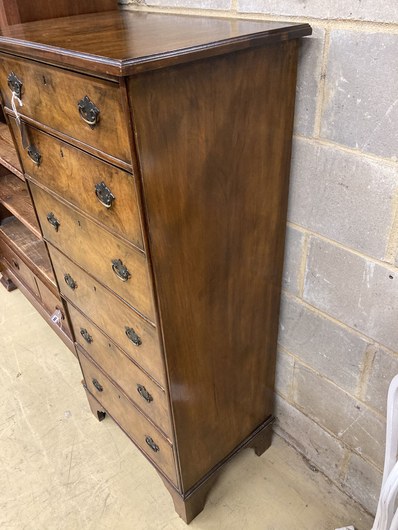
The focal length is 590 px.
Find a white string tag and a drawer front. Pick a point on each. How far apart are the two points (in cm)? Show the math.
White string tag: at (18, 120), depth: about 137.0 cm
Drawer front: at (111, 316), depth: about 148.7 cm
Offset in the image plane: about 50.2 cm
Depth offset = 148.7 - 137.0 = 11.7 cm
Straight-line distance = sqrt(offset in the image plane^2 + depth offset^2) = sqrt(50.2^2 + 11.7^2) = 51.5 cm
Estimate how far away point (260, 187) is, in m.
1.352
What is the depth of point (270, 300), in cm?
156.3
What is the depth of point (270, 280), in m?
1.530
